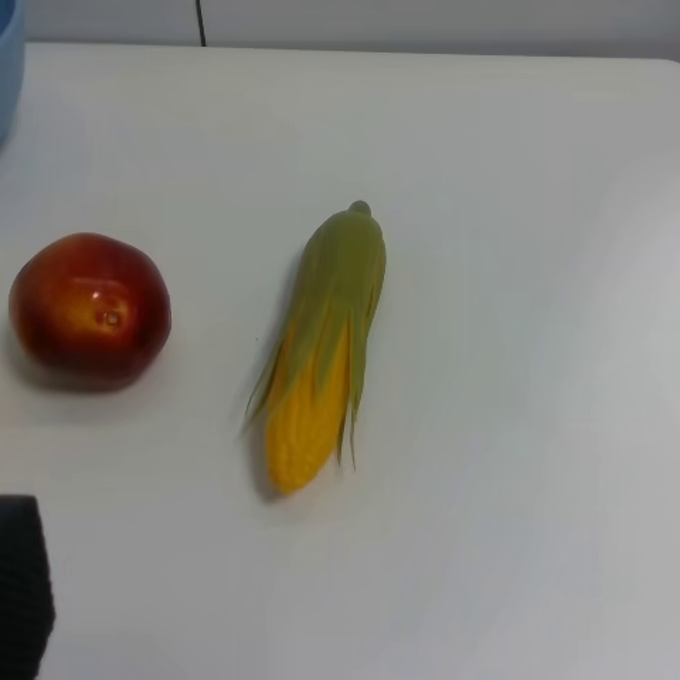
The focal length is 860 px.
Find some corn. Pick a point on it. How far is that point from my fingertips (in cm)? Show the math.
Where the fingertips would meet: at (410, 555), depth ≈ 12.0 cm
Corn: at (322, 347), depth ≈ 44.2 cm
Forward = object depth − fingertip depth = 44.2 − 12.0 = 32.2 cm
Right of the fingertips ≈ -3.9 cm
Down from the fingertips ≈ -2.6 cm
Total distance = √(forward² + right² + down²) = √(32.2² + (-3.9)² + (-2.6)²) = 32.5 cm
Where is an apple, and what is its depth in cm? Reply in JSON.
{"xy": [89, 312], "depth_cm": 41.7}
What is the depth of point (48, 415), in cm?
45.6
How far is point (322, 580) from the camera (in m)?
0.407
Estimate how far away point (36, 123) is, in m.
0.607
